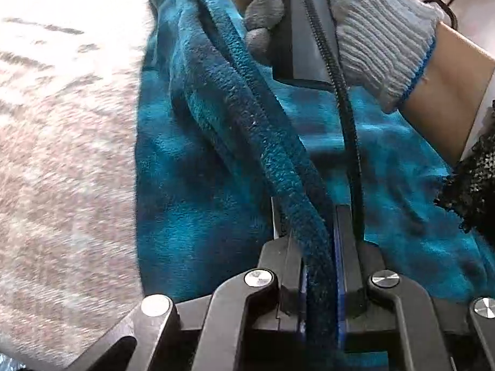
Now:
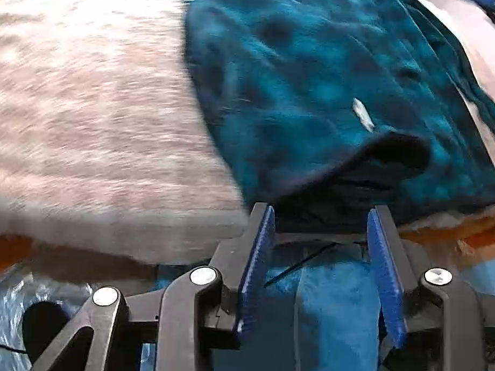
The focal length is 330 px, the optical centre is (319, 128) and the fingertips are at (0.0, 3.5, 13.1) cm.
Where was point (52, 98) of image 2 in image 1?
[24, 219]
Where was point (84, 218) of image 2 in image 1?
[55, 362]
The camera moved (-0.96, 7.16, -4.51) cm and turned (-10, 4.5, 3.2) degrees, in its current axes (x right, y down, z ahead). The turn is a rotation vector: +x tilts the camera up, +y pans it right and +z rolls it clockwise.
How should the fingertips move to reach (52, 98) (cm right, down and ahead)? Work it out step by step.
Match in image 1: (24, 219)
Lens distortion: too large to triangulate
Estimated depth ≈ 19.0 cm
Right of the camera ≈ -20.2 cm
Down from the camera ≈ -2.3 cm
From the fingertips = (right, down, depth) - fingertips = (-20.2, -2.3, 19.0) - (0.0, 3.5, 13.1) = (-20.2, -5.8, 5.9) cm
Between the fingers? no
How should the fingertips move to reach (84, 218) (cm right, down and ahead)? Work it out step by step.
Match in image 1: (55, 362)
Lens distortion: too large to triangulate
Estimated depth ≈ 16.7 cm
Right of the camera ≈ -15.0 cm
Down from the camera ≈ 5.8 cm
From the fingertips = (right, down, depth) - fingertips = (-15.0, 5.8, 16.7) - (0.0, 3.5, 13.1) = (-15.0, 2.3, 3.6) cm
Between the fingers? no
